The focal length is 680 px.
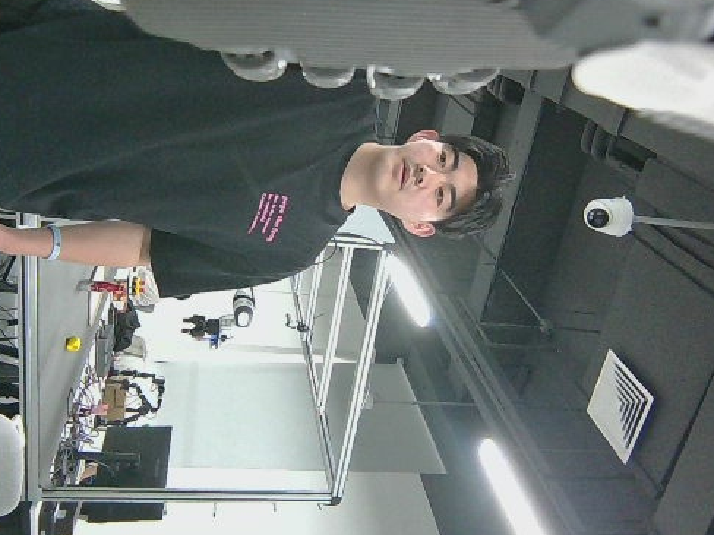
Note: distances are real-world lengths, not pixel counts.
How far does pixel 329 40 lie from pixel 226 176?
39.41 inches

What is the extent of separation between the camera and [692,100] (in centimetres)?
10.6

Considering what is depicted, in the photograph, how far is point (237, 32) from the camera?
0.11 m

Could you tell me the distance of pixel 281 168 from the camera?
110.2 centimetres

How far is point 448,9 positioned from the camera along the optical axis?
98 millimetres

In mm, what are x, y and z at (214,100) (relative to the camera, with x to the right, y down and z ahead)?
(-225, -265, 1048)

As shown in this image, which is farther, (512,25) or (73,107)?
(73,107)

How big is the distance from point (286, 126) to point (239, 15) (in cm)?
100.8

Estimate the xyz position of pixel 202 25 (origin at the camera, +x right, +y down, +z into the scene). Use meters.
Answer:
(-0.025, -0.040, 0.108)

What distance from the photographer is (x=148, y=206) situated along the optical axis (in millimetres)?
1073

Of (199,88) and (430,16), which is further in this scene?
(199,88)

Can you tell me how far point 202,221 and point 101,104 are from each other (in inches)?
9.44

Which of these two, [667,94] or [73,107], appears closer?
[667,94]

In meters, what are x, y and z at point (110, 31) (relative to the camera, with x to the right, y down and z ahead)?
(-0.387, -0.371, 1.032)

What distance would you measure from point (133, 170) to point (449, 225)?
1.789ft

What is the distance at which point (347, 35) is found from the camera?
4.25 inches

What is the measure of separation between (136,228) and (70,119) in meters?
0.28

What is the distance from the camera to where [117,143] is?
1023 mm

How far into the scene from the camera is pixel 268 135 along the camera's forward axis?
1085 millimetres

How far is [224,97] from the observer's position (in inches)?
41.43

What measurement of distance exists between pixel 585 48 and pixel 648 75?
0.02m
